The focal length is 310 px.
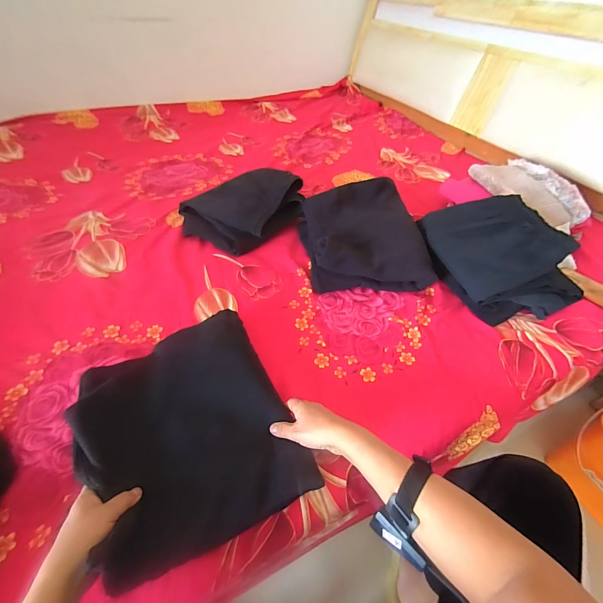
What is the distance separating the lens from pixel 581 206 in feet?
2.580

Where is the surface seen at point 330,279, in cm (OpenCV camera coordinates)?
(6.8, -5.3, 72.7)

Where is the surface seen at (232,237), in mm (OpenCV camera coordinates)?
(-182, -169, 811)

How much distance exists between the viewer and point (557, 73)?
944 millimetres

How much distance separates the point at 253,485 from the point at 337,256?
18.78 inches

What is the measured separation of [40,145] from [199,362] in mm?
1339

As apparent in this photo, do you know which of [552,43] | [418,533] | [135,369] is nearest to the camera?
[418,533]

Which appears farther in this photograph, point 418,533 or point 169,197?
point 169,197

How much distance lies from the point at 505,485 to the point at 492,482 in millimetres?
17

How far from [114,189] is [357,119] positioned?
3.746 ft

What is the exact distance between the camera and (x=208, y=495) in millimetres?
390

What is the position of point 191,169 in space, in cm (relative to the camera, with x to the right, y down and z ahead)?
(-42.0, -50.3, 116.4)

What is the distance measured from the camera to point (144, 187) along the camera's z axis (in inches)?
41.52

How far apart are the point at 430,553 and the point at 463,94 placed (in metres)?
1.487

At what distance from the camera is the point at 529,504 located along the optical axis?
0.381 metres

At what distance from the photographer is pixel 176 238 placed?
2.724 feet

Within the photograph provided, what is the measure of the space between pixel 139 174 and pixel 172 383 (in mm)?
933

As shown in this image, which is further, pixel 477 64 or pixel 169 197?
pixel 477 64

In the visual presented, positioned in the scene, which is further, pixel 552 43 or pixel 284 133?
pixel 284 133

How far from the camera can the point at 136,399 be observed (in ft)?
1.590

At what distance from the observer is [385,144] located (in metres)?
1.322

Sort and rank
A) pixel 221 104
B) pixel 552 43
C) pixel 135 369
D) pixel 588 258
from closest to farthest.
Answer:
1. pixel 135 369
2. pixel 588 258
3. pixel 552 43
4. pixel 221 104

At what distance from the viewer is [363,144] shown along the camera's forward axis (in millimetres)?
1320
